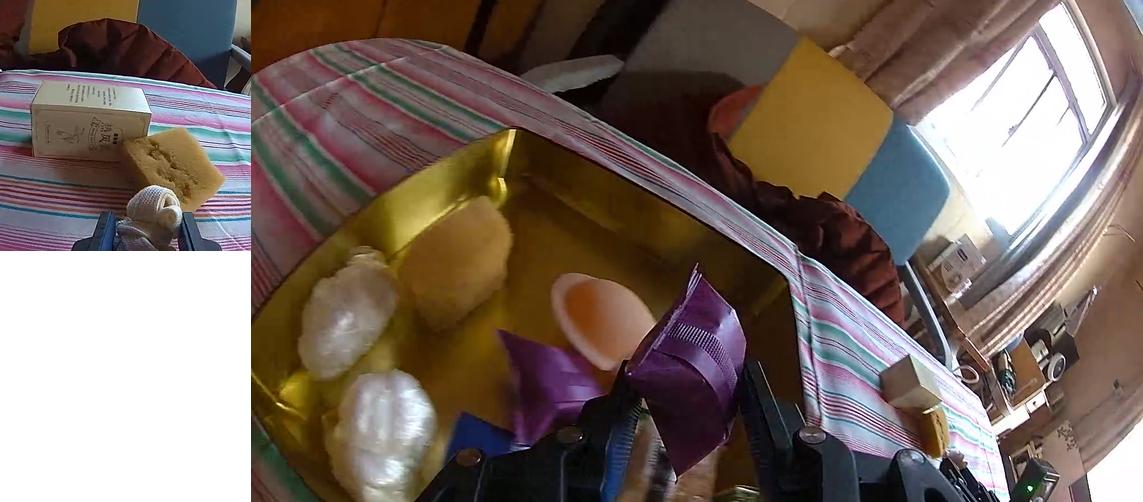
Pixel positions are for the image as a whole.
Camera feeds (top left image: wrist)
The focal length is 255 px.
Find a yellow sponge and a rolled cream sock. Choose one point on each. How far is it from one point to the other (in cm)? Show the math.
Yellow sponge: at (175, 168), depth ≈ 18.4 cm
Rolled cream sock: at (147, 235), depth ≈ 10.8 cm
Difference in the image plane ≈ 3.3 cm
Depth difference = 18.4 - 10.8 = 7.6 cm
Straight-line distance = sqrt(difference in the image plane^2 + depth difference^2) = sqrt(3.3^2 + 7.6^2) = 8.3 cm
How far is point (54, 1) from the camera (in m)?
0.73
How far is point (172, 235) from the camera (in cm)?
11.0
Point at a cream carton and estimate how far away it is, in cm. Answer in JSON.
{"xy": [90, 124], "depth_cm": 19.5}
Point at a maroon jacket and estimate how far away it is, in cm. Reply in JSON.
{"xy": [130, 45], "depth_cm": 51.0}
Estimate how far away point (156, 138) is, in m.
0.20
